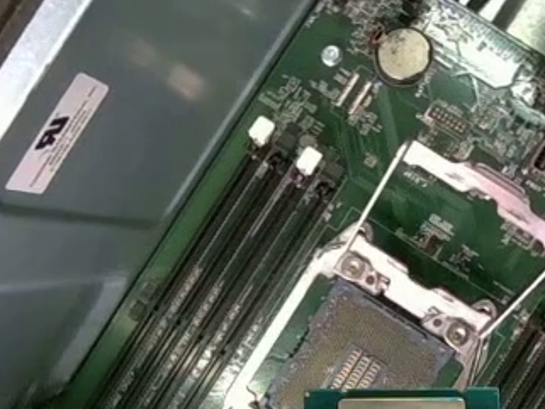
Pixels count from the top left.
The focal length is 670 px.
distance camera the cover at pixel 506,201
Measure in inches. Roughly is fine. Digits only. 10
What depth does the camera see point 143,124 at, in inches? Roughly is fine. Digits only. 8
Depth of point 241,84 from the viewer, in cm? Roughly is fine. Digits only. 25
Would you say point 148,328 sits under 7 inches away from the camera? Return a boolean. false
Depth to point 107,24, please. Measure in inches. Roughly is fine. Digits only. 6
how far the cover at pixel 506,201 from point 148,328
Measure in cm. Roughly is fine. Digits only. 15
